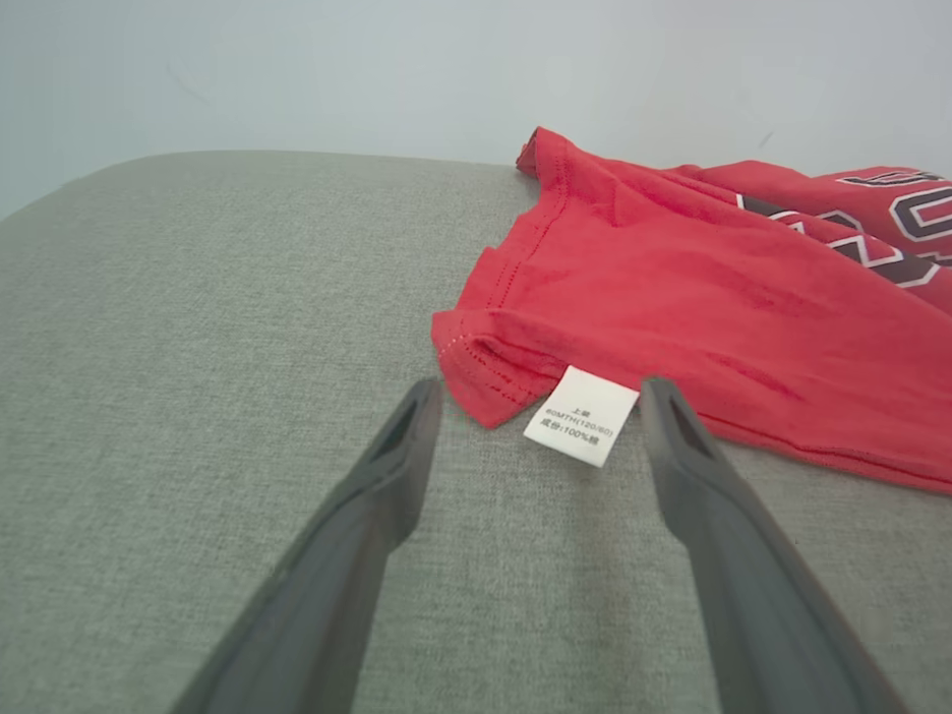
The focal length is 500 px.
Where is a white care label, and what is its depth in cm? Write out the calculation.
Position in the image: (578, 421)
Endpoints: (549, 398), (619, 433)
Span in pixels = √((619 − 549)² + (433 − 398)²) = 78 px
Actual span ≈ 2.5 cm
Distance = focal length × actual span / span in pixels = 500 × 2.5 / 78 = 16.0 cm
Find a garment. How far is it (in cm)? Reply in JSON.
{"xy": [907, 328], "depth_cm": 19.8}
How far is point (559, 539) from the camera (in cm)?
14.6
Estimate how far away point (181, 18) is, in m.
0.443
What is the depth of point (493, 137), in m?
0.515
